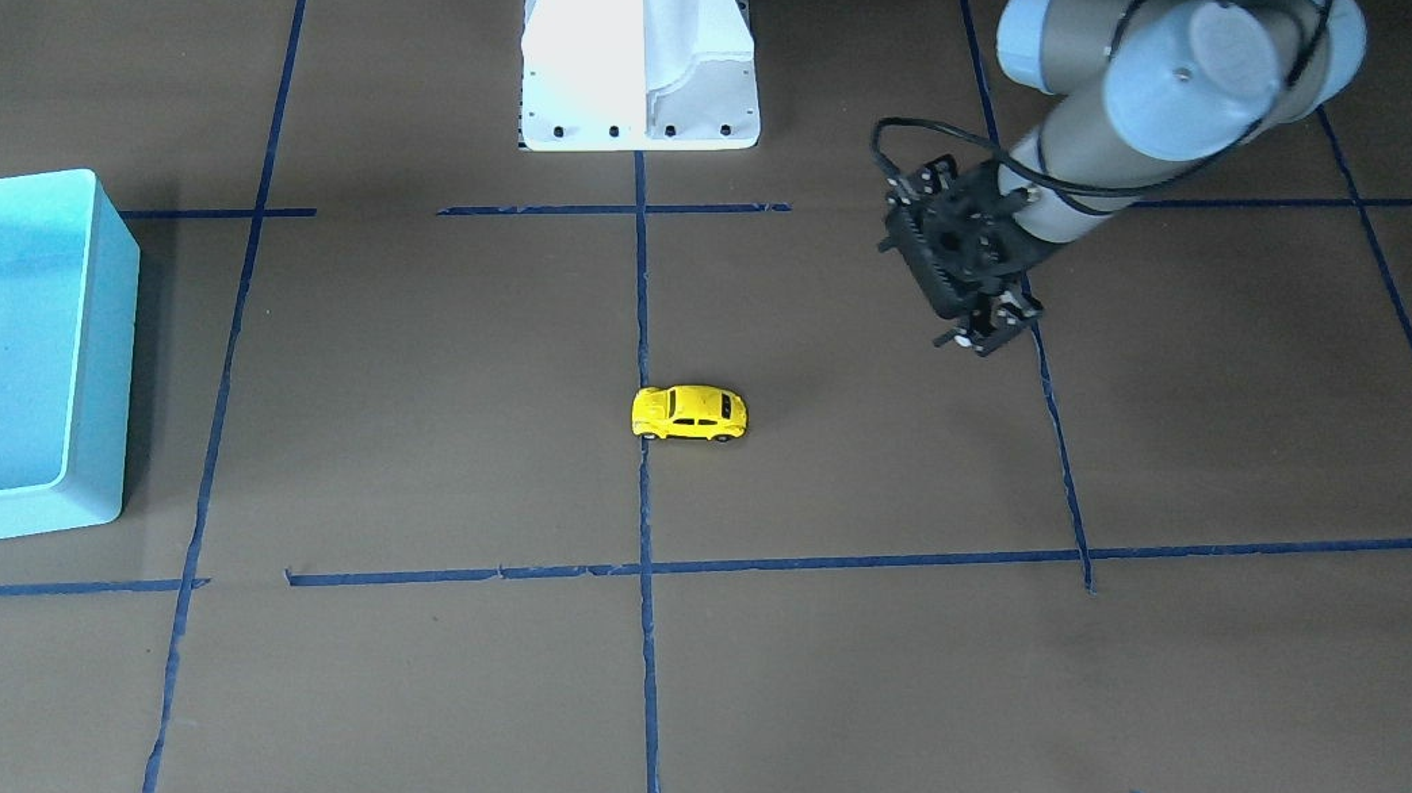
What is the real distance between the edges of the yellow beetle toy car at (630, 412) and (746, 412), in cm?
10.9
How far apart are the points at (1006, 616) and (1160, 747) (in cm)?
16.1
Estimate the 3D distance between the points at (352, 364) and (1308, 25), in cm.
79.7
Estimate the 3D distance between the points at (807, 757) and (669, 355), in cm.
39.7
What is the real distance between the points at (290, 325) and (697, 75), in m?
0.519
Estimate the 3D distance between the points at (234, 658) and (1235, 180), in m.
1.132
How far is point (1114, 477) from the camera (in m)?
0.889
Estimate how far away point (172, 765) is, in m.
0.751
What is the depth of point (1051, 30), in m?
0.635
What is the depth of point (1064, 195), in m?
0.562
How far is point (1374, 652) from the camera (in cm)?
82.7
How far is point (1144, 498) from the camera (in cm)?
88.2
